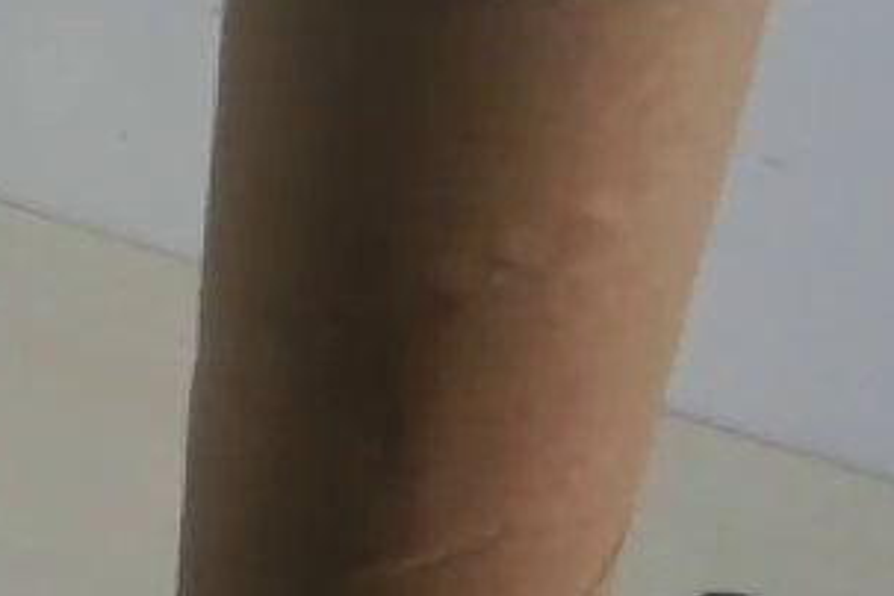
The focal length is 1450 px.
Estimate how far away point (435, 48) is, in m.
0.114
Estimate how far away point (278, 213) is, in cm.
12.9
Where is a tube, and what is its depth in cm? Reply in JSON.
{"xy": [441, 482], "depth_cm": 13.4}
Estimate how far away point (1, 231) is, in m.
0.605
